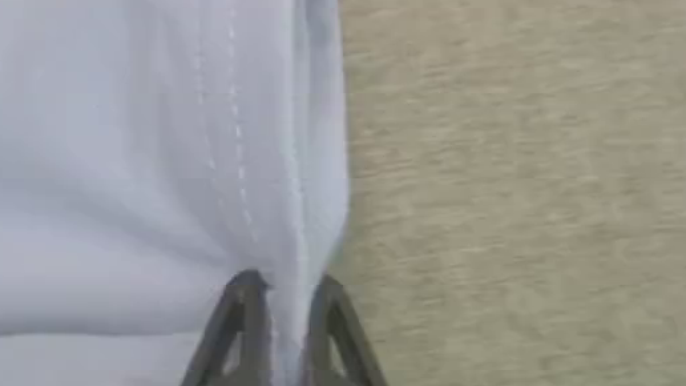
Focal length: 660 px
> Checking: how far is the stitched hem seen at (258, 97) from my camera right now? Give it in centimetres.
10.4 centimetres.
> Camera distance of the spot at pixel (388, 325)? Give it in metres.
0.111 metres.
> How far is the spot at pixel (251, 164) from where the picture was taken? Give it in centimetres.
10.4 centimetres.
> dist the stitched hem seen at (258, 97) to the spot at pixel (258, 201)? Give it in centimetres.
1.6 centimetres.
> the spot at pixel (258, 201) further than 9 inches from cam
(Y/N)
N.
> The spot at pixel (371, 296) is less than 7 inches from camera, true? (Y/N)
Y.
